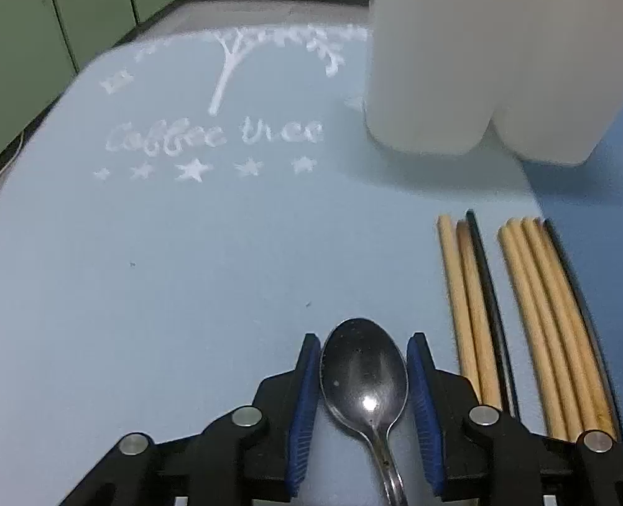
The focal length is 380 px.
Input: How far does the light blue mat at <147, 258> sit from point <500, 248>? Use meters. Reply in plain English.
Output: A straight line from point <500, 248> to the light blue mat at <147, 258> would be 0.156 meters long.
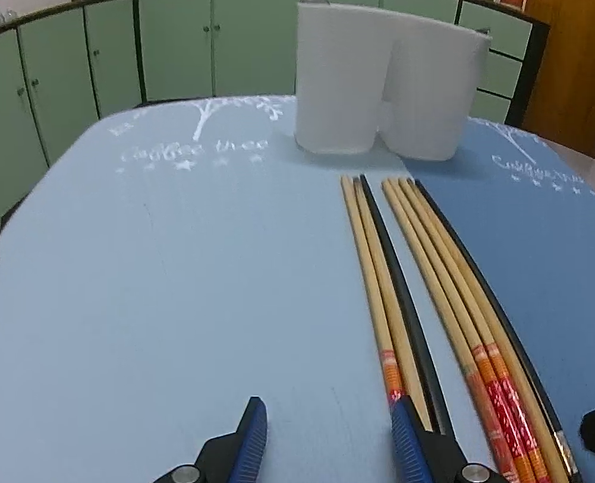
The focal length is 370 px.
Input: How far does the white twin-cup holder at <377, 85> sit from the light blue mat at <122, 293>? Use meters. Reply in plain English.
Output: A straight line from the light blue mat at <122, 293> to the white twin-cup holder at <377, 85> would be 0.226 meters long.
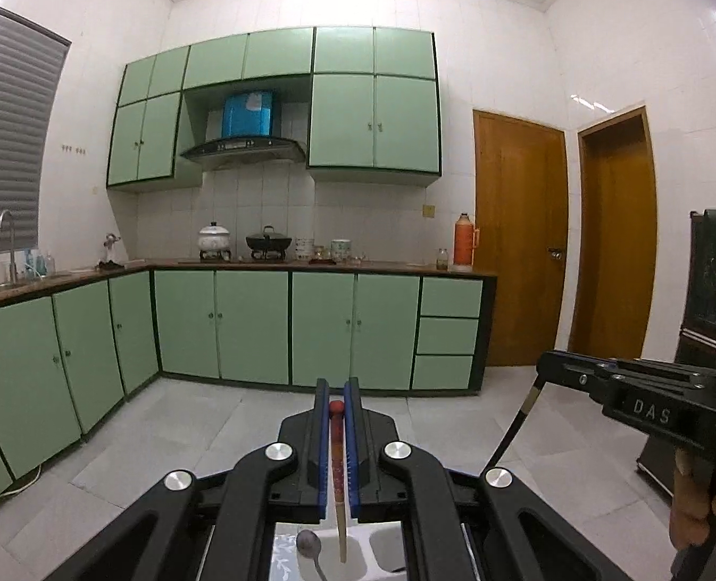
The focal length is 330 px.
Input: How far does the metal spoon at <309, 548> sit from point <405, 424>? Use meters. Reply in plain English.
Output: A straight line from point <405, 424> to the metal spoon at <309, 548> would be 1.463 meters long.
